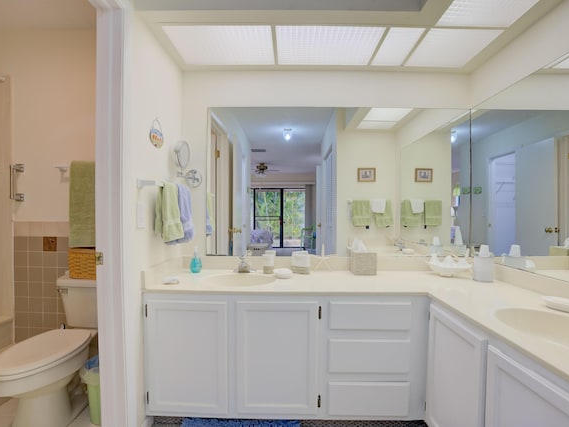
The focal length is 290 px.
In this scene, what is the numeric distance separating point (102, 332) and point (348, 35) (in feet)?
6.94

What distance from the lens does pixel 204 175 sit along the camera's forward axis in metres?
2.17

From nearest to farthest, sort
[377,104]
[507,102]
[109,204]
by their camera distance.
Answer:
1. [109,204]
2. [507,102]
3. [377,104]

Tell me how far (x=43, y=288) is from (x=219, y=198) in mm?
1420

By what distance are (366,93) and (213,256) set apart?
1646 millimetres

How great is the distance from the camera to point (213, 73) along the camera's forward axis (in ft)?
7.01

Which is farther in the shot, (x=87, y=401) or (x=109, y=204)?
(x=87, y=401)

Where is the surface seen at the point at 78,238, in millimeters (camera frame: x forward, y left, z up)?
(1804, 1263, -154)

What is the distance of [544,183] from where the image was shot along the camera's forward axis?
4.94 feet

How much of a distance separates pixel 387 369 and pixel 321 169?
1478mm

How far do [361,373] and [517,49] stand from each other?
2.10 metres

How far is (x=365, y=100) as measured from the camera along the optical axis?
2098mm

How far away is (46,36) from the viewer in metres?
2.13

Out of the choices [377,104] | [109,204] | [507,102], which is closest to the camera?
[109,204]

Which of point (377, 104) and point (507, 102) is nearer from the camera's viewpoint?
point (507, 102)

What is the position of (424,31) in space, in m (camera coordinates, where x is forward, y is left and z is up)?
(1.66, -0.81, 1.05)

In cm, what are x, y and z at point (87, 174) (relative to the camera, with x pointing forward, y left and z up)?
(183, 123, 24)

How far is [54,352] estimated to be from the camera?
165cm

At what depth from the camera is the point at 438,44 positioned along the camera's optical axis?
1785 millimetres

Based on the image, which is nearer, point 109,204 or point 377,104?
point 109,204

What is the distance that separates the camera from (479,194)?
1.96 metres

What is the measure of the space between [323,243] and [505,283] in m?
1.17

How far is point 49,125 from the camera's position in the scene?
7.04ft
